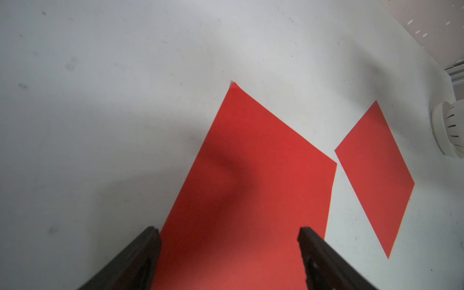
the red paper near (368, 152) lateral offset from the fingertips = Right by 18 centimetres.
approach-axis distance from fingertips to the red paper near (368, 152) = 12 centimetres.
